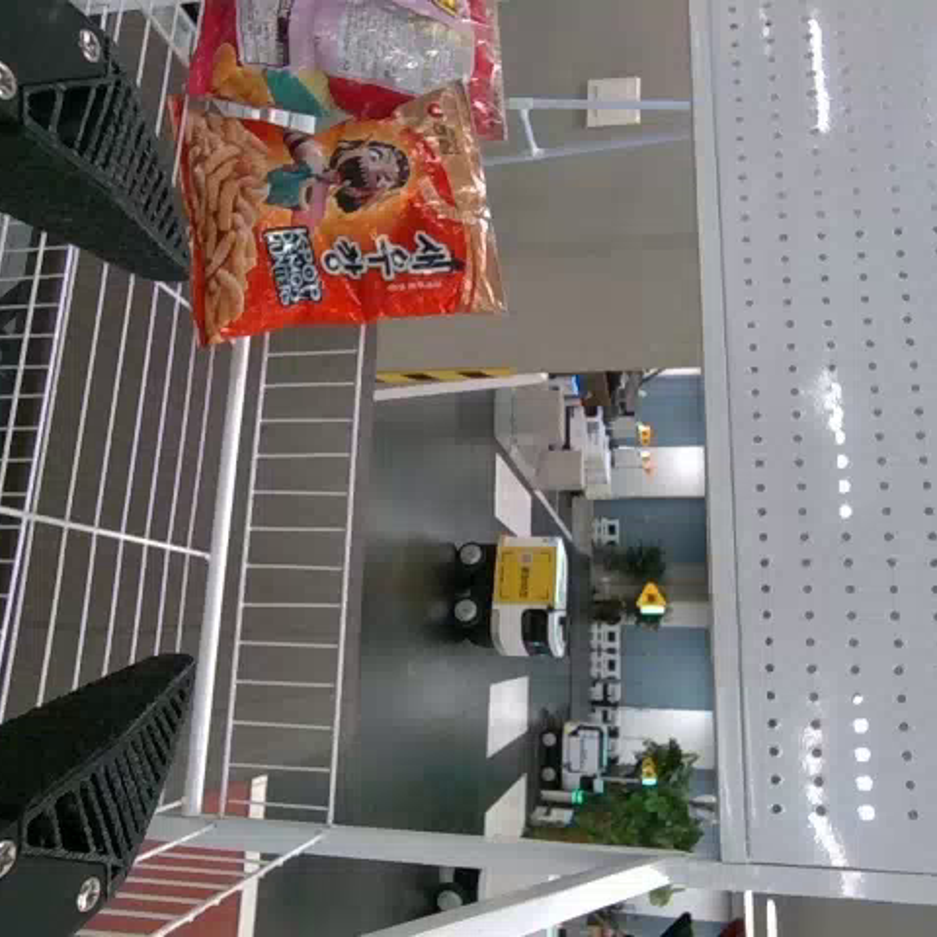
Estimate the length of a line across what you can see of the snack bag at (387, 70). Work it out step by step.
Actual size ≈ 22.5 cm
Edges: (192, 70), (500, 70)
Size in the image = 500 - 192 = 308 px
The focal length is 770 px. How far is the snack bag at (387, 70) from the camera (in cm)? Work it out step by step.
Depth = focal length * actual size / size in the image = 770 * 22.5 / 308 = 56.2 cm
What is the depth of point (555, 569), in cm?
472.8
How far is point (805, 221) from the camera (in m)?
0.527
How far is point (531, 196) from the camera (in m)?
1.710
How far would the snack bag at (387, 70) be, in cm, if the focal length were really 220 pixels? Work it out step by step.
Depth = focal length * actual size / size in the image = 220 * 22.5 / 308 = 16.1 cm
